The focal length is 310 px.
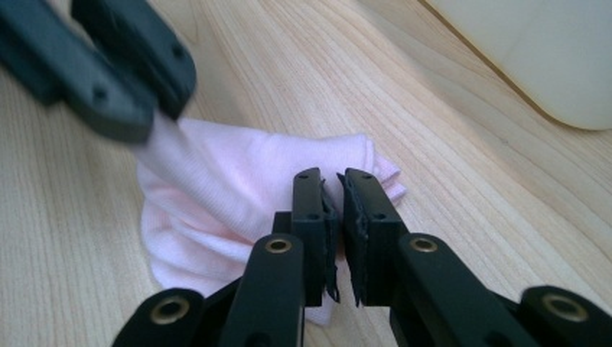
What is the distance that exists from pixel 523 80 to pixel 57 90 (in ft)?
0.639

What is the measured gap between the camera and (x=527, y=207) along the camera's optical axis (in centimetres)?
13.5

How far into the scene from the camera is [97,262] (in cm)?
11.7

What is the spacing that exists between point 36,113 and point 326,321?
0.164m

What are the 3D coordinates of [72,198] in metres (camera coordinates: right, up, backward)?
(-0.096, -0.011, -0.129)

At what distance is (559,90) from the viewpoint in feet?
0.487

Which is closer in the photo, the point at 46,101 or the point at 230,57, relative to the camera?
the point at 46,101

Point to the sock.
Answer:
(238, 195)

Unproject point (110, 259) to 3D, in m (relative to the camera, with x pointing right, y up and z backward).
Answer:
(-0.073, -0.032, -0.117)

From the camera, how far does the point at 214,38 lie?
18.2 centimetres

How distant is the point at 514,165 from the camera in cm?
14.6

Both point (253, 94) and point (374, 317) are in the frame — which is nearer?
point (374, 317)

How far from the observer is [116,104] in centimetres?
7.0

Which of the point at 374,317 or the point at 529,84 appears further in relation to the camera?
the point at 529,84

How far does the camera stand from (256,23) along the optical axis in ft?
0.625

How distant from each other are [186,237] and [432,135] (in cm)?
11.9

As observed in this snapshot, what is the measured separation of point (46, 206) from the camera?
12.7cm

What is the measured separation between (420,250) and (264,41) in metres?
0.159
